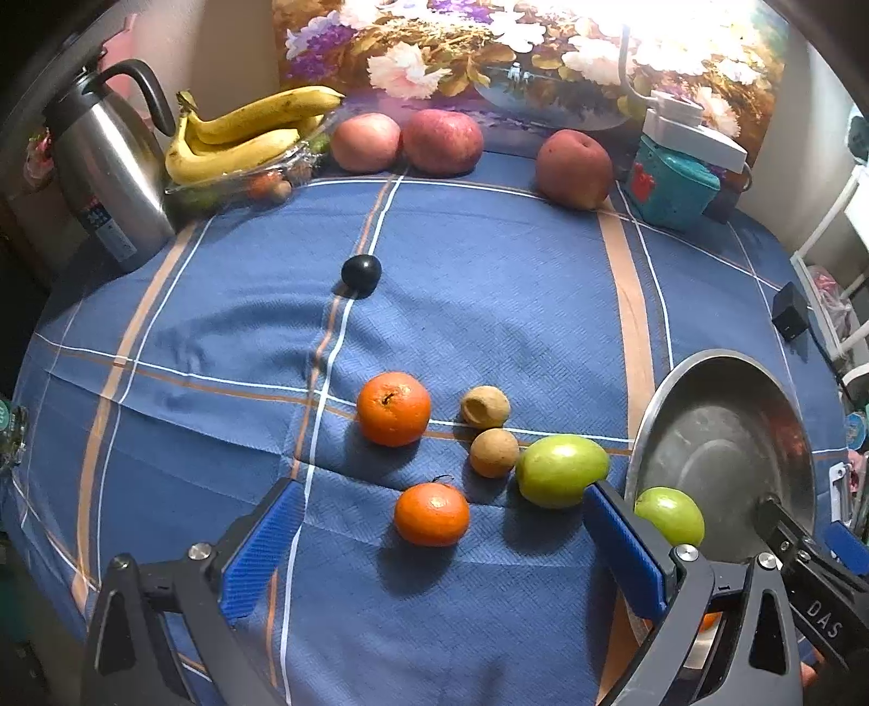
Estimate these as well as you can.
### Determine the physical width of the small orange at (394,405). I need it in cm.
Approximately 3.8cm

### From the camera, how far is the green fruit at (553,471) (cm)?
Approximately 15.1cm

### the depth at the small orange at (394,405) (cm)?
Approximately 16.4cm

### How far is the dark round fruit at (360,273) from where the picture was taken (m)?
Approximately 0.215m

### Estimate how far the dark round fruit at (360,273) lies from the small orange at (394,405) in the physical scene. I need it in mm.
Approximately 105mm

